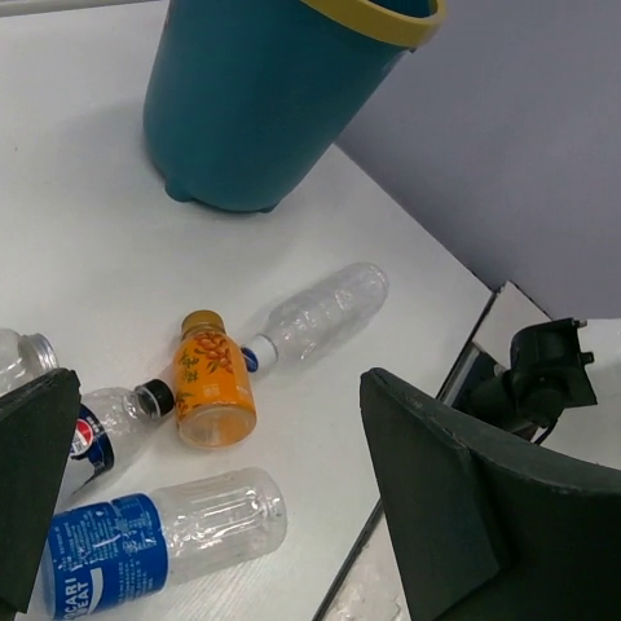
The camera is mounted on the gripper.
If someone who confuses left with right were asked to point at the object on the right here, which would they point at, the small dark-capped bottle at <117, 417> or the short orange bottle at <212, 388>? the small dark-capped bottle
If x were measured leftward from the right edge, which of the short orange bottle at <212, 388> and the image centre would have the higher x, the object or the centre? the object
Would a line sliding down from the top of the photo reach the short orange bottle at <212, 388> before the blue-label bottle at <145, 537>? yes
